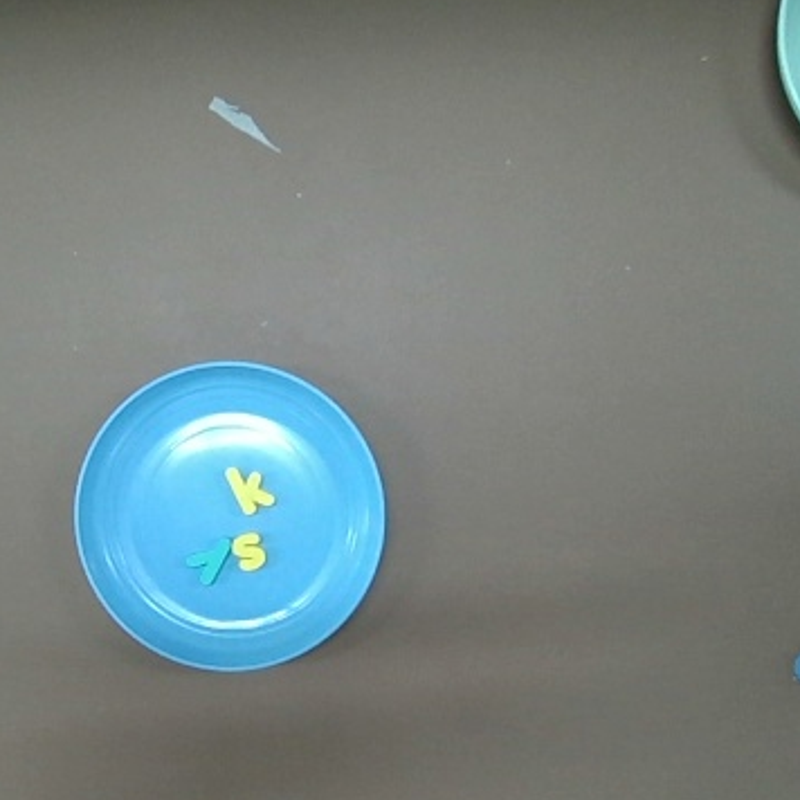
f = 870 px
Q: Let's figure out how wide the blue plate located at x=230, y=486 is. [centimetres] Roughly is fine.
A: About 20 cm
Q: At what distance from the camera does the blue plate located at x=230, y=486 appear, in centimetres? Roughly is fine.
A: About 57 cm
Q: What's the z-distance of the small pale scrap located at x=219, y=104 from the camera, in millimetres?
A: About 560 mm
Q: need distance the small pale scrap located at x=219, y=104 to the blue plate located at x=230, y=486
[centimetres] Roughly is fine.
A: About 25 cm
